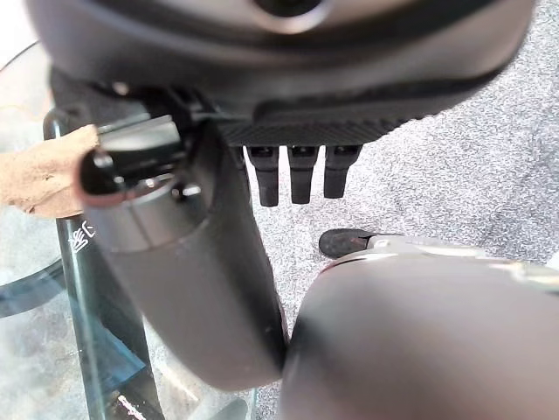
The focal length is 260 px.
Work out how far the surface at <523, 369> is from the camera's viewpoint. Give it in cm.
~7.8 centimetres

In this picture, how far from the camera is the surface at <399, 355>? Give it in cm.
~8.7 centimetres

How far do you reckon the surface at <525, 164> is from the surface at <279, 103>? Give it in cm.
~71.0 centimetres

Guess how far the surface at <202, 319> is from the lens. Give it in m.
~0.068 metres

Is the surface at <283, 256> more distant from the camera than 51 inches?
no

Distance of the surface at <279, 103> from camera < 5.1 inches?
yes

